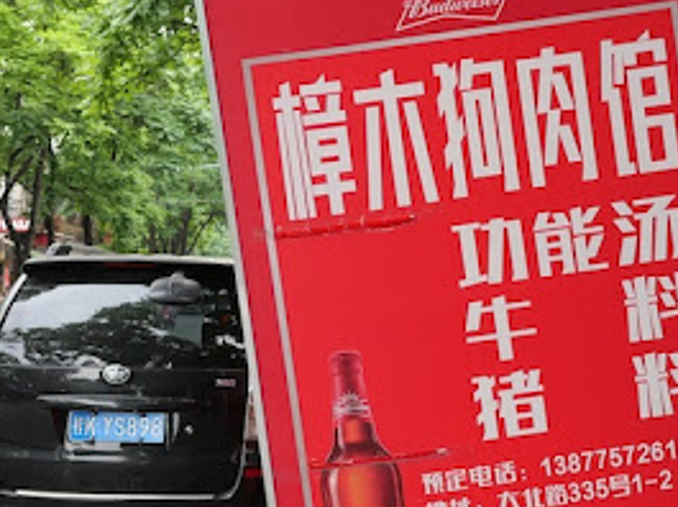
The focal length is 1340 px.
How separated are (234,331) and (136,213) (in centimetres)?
3334

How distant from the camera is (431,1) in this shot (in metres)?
3.69

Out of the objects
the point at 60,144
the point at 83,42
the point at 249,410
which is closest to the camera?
the point at 249,410

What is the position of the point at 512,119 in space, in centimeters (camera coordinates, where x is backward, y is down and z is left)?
(-367, -37, -48)

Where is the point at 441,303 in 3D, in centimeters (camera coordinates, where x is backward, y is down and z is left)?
(-370, 14, -28)

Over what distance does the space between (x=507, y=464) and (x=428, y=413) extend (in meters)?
0.26

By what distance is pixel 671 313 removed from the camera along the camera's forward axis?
3.66 m

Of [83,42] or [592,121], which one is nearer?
[592,121]

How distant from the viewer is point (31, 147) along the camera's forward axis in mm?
33753

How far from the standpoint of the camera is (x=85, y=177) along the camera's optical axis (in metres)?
36.4

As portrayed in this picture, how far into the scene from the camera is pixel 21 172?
36650mm

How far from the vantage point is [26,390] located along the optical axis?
685 cm

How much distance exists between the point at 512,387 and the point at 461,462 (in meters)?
0.25

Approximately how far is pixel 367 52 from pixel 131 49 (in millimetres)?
11759

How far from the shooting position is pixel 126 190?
37994mm

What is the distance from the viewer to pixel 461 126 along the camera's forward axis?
3.68m

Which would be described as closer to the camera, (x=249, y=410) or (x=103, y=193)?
(x=249, y=410)

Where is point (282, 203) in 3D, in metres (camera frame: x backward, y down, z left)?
(-3.73, -0.14, 0.15)

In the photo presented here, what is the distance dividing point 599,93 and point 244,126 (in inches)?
38.7

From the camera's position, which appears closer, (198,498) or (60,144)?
(198,498)

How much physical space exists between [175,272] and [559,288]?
11.6 ft

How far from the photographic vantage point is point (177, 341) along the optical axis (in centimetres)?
676

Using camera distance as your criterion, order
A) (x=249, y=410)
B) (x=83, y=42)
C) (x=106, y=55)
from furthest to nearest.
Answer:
(x=83, y=42) → (x=106, y=55) → (x=249, y=410)
